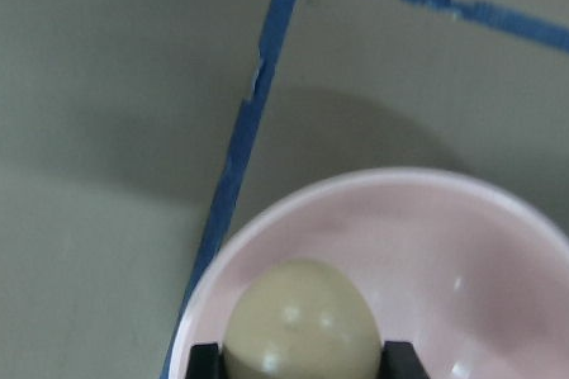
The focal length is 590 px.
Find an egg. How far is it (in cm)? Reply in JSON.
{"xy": [303, 341], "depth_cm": 14.6}
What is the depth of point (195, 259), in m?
0.265
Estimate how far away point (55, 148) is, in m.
0.260
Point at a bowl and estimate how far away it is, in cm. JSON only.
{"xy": [463, 274], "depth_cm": 24.3}
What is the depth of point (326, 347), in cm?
14.6
